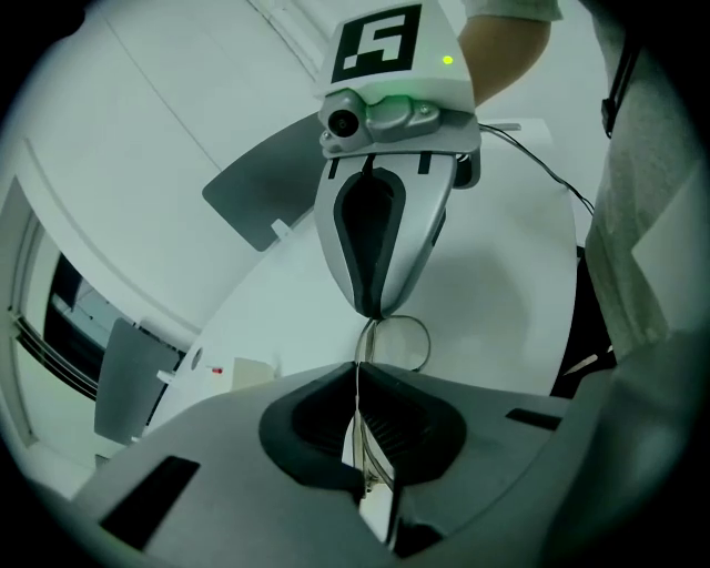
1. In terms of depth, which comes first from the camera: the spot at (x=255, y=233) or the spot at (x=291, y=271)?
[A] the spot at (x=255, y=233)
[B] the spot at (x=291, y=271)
B
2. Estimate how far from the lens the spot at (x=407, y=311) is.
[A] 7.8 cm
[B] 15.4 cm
B
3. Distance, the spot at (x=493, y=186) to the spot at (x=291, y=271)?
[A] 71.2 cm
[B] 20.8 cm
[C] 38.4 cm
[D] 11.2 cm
C
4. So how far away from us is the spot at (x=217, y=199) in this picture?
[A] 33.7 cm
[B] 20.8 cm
A
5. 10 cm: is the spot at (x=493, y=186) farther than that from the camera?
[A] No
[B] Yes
B
